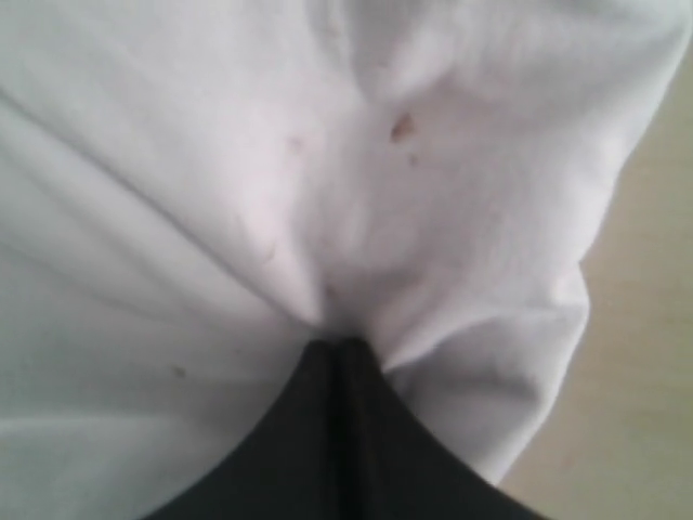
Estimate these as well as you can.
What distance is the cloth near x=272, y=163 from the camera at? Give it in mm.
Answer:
It's about 112 mm away.
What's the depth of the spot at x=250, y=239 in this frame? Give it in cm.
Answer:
It's roughly 11.2 cm from the lens.
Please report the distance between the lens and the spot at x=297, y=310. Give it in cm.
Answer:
The depth is 11.6 cm.
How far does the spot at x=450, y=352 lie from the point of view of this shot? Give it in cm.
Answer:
It's about 11.5 cm away.
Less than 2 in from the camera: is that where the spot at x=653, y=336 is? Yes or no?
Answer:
No
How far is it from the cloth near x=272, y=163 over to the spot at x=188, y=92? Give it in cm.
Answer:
Around 2.2 cm, point to point.
